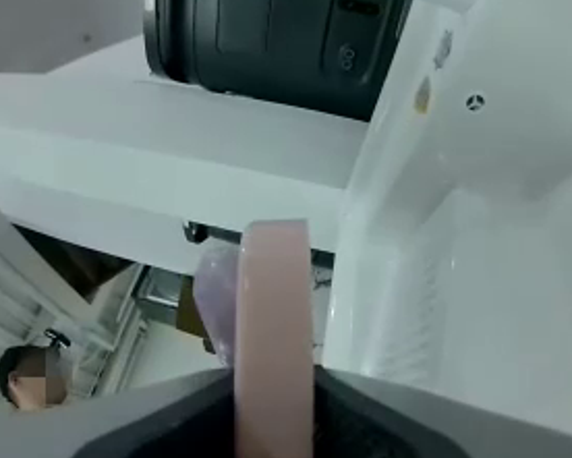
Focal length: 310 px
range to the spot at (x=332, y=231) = 66.3 cm
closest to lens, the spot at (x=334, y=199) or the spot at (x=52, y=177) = The spot at (x=334, y=199)
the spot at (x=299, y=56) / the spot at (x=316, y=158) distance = 27.5 cm
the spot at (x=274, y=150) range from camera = 61.4 cm
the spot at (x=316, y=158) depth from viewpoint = 61.4 cm
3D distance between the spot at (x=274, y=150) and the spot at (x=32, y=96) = 70.3 cm
